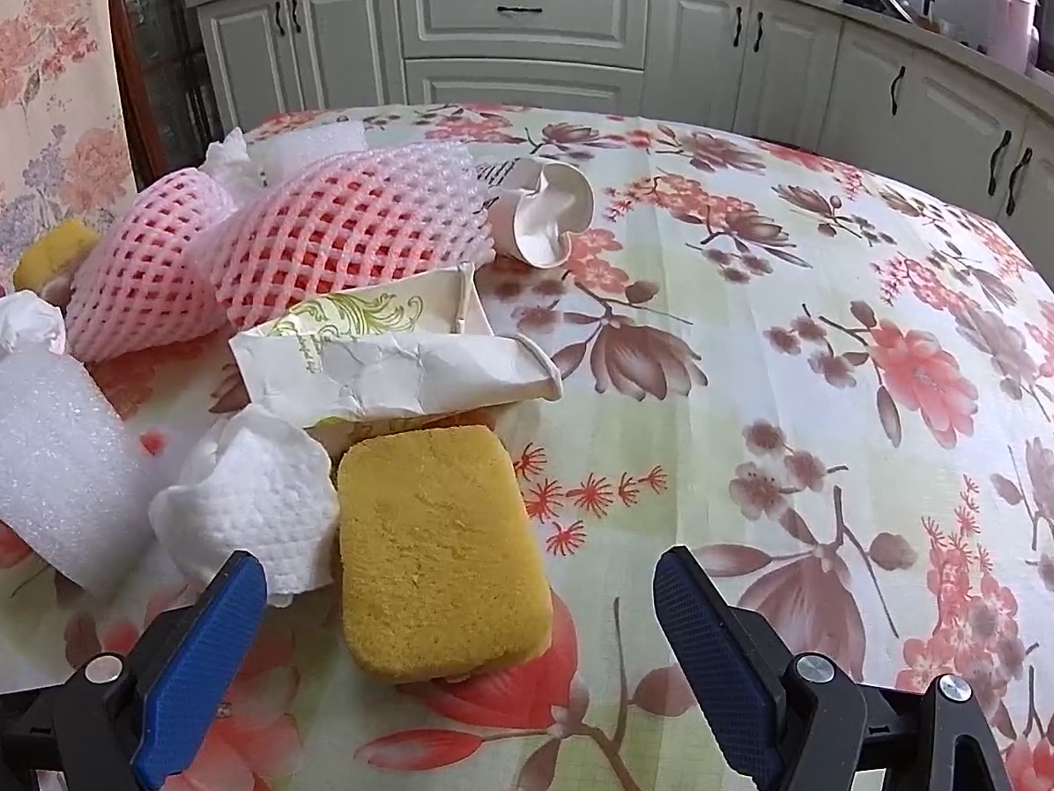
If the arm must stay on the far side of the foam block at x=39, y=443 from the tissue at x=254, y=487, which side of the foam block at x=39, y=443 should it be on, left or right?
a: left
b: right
a: left
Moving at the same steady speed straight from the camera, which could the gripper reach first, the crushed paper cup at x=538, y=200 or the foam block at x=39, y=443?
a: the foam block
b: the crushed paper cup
a: the foam block
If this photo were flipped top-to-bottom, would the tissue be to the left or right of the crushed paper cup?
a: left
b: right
a: left
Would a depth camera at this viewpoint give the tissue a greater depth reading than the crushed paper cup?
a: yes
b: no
b: no
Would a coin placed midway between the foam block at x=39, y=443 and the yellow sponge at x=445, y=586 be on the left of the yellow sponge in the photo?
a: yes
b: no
a: yes
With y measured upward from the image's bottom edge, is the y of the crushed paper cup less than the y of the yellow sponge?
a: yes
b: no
b: no
